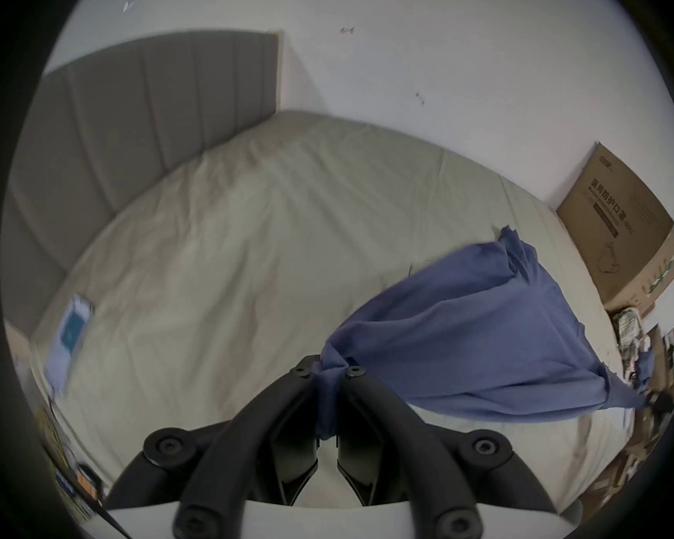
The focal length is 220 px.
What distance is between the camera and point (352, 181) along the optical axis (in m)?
0.426

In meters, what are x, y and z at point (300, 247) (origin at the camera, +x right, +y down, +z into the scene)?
(-0.050, -0.031, 0.296)

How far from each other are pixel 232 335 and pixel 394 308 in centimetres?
18.9

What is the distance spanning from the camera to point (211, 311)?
0.219 m

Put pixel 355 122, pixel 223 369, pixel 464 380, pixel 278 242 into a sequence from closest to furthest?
pixel 223 369 → pixel 464 380 → pixel 278 242 → pixel 355 122

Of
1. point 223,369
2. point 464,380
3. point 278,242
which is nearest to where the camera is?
point 223,369

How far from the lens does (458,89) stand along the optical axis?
22.31 inches

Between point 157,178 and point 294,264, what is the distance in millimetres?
409

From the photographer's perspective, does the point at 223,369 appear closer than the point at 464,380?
Yes

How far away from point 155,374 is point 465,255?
0.464 meters

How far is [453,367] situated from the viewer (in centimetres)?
21.4

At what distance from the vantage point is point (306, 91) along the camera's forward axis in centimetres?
71.9

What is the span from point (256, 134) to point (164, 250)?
480 mm

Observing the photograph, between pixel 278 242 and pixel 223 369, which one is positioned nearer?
pixel 223 369

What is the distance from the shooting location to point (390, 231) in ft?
1.142

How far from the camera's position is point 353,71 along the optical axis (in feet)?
2.041

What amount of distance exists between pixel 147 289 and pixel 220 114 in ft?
1.775

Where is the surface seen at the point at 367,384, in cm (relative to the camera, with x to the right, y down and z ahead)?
(1.2, 4.4, 7.7)

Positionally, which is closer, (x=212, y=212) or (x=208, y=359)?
(x=208, y=359)

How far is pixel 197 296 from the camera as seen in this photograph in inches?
8.85

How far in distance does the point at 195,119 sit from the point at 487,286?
2.384ft

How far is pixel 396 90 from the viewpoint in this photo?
2.127ft

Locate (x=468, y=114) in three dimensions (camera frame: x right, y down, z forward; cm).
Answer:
(54.1, -61.7, 62.9)
